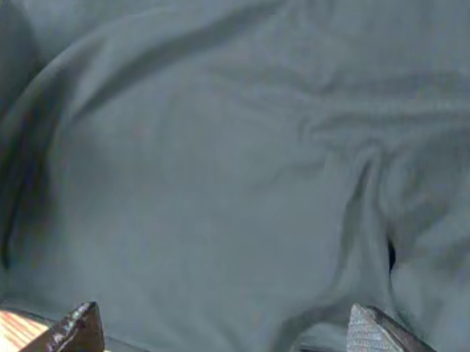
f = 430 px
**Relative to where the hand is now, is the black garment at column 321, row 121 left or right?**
Right

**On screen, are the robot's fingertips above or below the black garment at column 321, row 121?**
Below

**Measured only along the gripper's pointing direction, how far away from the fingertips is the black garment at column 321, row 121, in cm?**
Approximately 22.2 cm

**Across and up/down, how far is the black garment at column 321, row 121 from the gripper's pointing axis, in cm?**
6.0 cm right, 2.7 cm down

